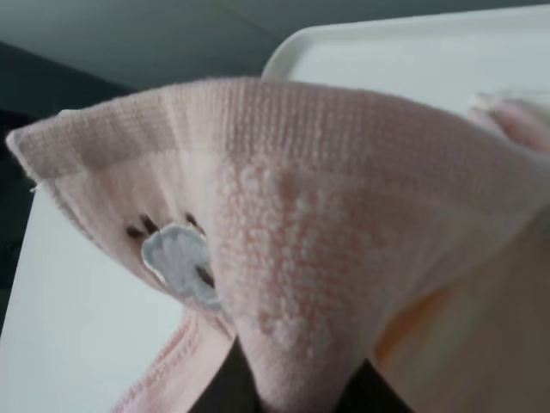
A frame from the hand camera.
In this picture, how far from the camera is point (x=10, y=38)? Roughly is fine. 756 mm or so.
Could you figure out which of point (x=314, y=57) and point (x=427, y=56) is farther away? Point (x=314, y=57) sits farther back.
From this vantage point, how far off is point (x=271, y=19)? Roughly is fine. I'd say 513 mm.
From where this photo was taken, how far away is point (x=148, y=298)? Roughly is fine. Point (x=148, y=298) sits about 383 mm away.
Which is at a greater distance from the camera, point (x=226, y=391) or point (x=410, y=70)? Point (x=410, y=70), by depth.
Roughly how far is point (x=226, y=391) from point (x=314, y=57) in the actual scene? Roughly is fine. My estimate is 250 mm.
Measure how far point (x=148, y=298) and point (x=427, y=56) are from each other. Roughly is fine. 253 mm or so.
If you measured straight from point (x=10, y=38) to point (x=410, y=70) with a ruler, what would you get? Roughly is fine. Somewhere around 689 mm.
